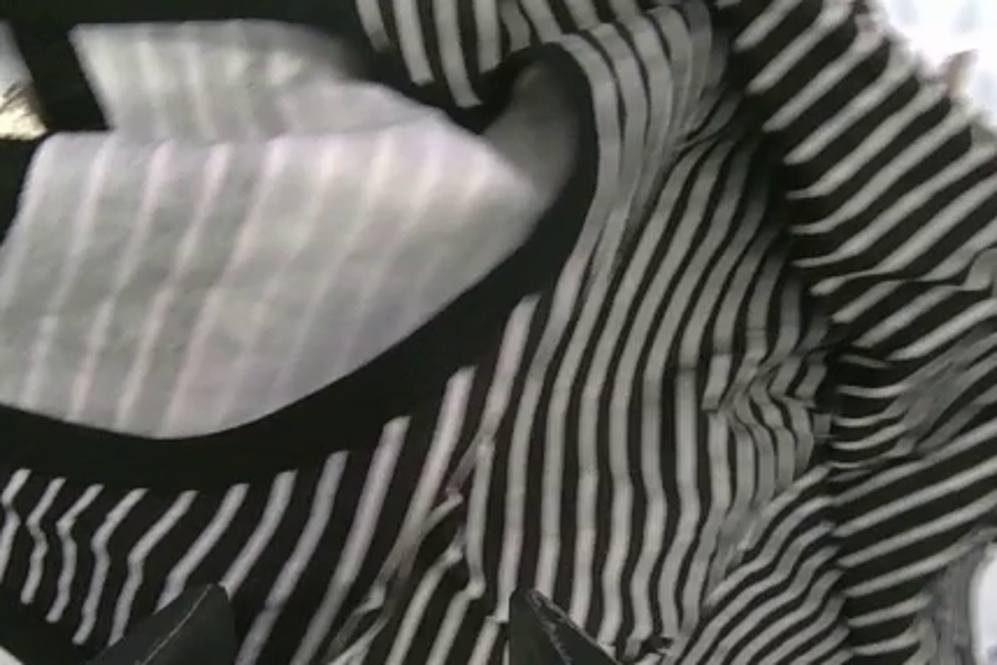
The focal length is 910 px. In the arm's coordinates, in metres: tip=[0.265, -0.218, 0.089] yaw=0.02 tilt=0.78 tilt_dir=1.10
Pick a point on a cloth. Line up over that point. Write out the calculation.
Cloth: at (802, 347)
Spot straight below the gripper: (274, 534)
Error right in the picture ≈ 0.159 m
Error up in the picture ≈ 0.037 m
Picture right, in the arm's axes = (cos(yaw), sin(yaw)) = (cos(0.02), sin(0.02)) = (1.000, 0.020)
Picture up, in the arm's axes = (-sin(yaw), cos(yaw)) = (-0.020, 1.000)
Move = error right * picture right + error up * picture up = 0.159 * (1.000, 0.020) + 0.037 * (-0.020, 1.000) = (0.158, 0.040) m
New position = tip + move = (0.265, -0.218) + (0.158, 0.040) = (0.423, -0.178) m
Distance to move = sqrt(0.158^2 + 0.040^2) = 0.163 m
Lined up already (within 0.02 m)? 0.163 >= 0.02, so no
